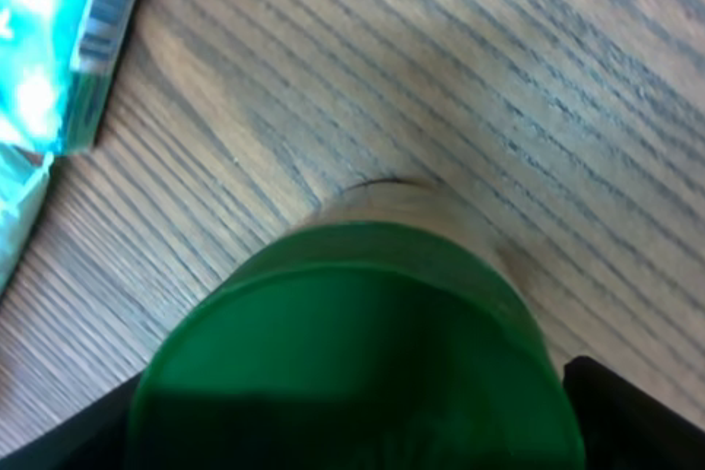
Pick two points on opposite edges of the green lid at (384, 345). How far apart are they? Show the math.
Real size ≈ 5.2 cm
Edge pixels: (164, 345), (542, 345)
Size in the image = 542 - 164 = 378 px
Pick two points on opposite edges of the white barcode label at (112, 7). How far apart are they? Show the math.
Real size ≈ 1.2 cm
Edge pixels: (89, 0), (131, 13)
Size in the image = √((131 - 89)² + (13 - 0)²) = 44 px
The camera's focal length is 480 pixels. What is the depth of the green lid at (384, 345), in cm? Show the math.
Depth = focal length · real size / size in the image = 480 · 5.2 / 378 = 6.6 cm
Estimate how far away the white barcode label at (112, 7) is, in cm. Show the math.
Depth = focal length · real size / size in the image = 480 · 1.2 / 44 = 13.1 cm
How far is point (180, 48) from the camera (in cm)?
14.2
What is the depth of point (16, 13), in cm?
11.7
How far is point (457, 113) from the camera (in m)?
0.139
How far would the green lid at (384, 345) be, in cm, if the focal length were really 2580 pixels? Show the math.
Depth = focal length · real size / size in the image = 2580 · 5.2 / 378 = 35.5 cm
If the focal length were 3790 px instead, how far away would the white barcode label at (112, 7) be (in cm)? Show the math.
Depth = focal length · real size / size in the image = 3790 · 1.2 / 44 = 103.4 cm
